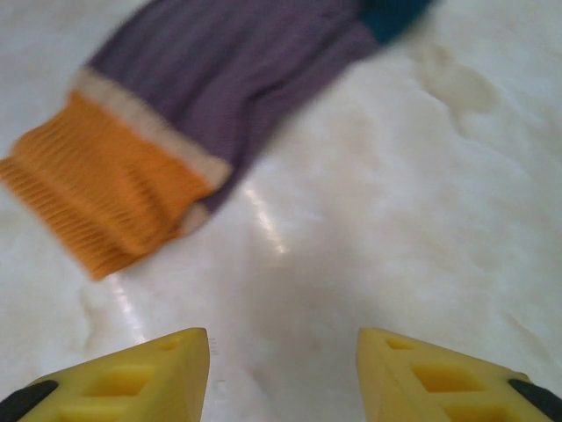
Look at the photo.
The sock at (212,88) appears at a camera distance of 0.148 m.
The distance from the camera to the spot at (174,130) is 0.145 m.
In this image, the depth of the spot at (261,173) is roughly 0.154 m.
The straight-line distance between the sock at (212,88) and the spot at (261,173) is 0.042 m.
